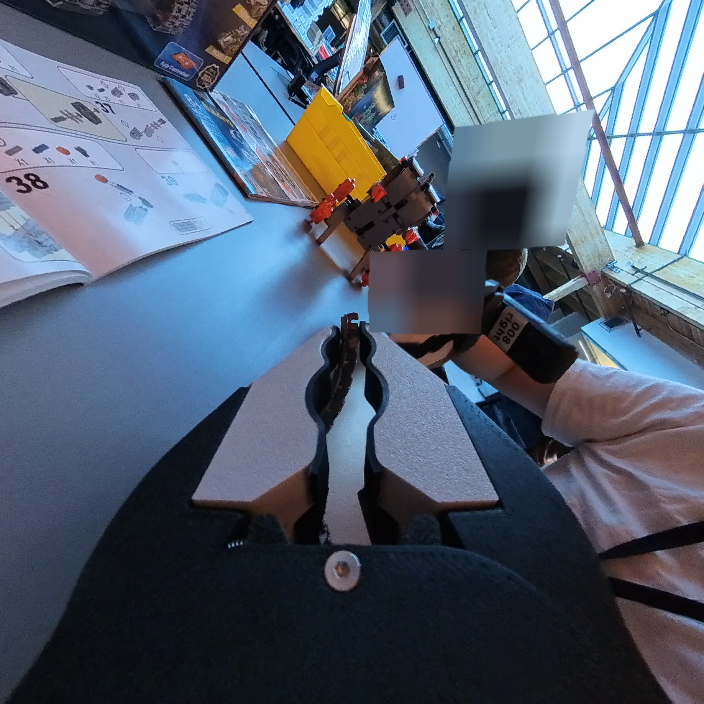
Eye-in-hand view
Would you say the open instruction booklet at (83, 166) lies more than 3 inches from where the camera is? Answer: yes
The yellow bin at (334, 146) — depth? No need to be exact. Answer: 22 inches
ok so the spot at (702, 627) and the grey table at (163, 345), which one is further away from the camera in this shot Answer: the spot at (702, 627)
